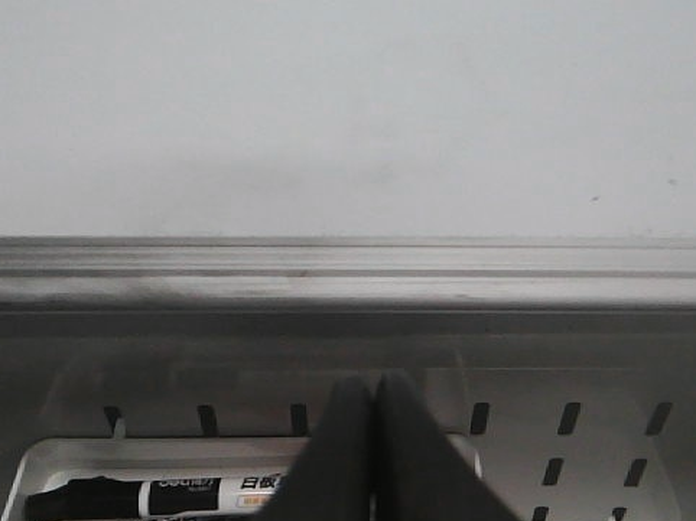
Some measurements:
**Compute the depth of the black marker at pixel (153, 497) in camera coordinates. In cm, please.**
Looks like 30.3cm.

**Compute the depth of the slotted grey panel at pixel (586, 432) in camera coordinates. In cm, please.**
Looks like 31.3cm.

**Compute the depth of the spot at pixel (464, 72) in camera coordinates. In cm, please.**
Looks like 20.1cm.

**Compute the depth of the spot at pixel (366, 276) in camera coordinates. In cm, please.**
Looks like 19.4cm.

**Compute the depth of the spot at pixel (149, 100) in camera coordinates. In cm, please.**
Looks like 20.3cm.

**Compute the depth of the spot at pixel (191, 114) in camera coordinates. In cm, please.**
Looks like 20.3cm.

